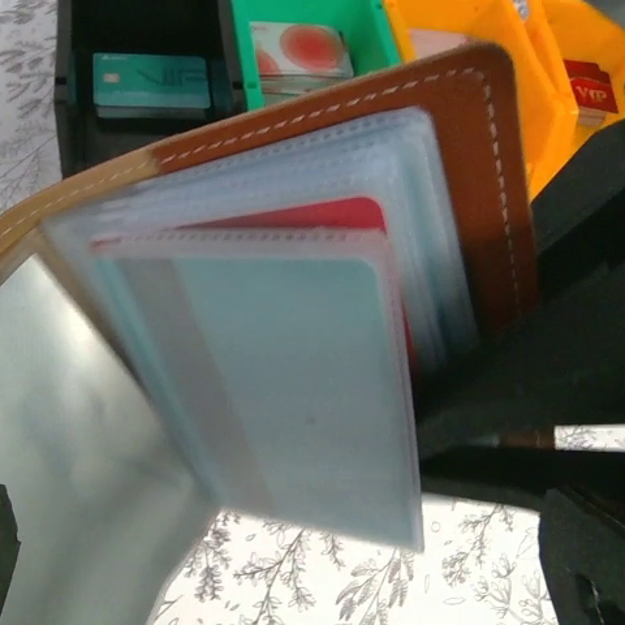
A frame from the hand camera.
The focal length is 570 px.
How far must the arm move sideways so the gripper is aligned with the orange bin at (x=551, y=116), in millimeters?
207 millimeters right, roughly.

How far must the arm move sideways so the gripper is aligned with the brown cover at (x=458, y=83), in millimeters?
25 millimeters right, roughly.

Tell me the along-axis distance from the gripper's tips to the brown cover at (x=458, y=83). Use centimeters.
Looks like 1.4 centimeters.

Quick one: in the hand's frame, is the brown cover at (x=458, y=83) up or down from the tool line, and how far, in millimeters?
It's 67 millimeters up in the gripper's frame.

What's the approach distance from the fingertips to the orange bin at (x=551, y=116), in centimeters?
Close to 37.6 centimeters.

